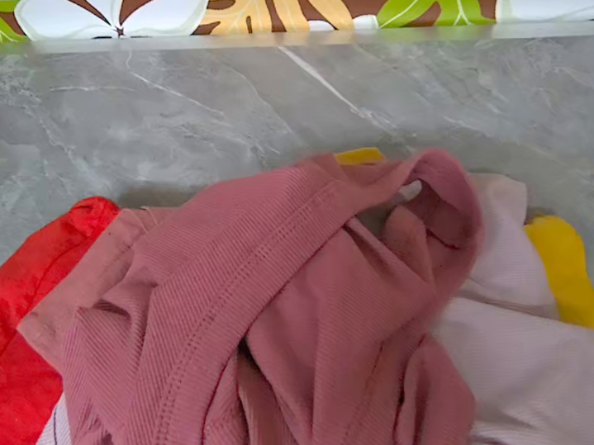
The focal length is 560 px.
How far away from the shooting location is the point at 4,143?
514mm

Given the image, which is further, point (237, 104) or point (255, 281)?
point (237, 104)

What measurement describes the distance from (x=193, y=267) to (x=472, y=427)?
0.139 metres

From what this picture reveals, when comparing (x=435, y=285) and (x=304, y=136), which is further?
(x=304, y=136)

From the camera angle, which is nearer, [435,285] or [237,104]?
[435,285]

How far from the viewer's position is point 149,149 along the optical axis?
0.483 metres

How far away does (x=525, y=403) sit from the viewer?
0.266 meters

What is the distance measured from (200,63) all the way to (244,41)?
0.051 meters

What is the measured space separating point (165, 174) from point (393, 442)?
0.300m

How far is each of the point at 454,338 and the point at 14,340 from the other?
0.260m

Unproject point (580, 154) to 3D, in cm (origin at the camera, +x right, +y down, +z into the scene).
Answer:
(21.1, -4.9, 41.8)

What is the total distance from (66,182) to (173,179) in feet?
0.323

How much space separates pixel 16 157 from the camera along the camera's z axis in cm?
50.2

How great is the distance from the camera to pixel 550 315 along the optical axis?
1.076 feet

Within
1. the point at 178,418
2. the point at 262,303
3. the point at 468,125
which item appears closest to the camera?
the point at 178,418

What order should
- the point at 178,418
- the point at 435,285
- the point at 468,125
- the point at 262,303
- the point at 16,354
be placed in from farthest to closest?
the point at 468,125, the point at 16,354, the point at 435,285, the point at 262,303, the point at 178,418

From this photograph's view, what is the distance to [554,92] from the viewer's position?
0.449 meters

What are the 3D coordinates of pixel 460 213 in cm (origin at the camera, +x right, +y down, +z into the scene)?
(9.9, -0.6, 34.2)

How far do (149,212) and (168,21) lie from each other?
0.930 feet

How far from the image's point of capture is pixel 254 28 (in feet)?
1.844

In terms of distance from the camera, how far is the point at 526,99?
0.450m

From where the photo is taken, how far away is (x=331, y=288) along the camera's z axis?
0.249m

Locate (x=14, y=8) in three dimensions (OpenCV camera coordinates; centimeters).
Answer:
(-30.8, -21.9, 58.2)
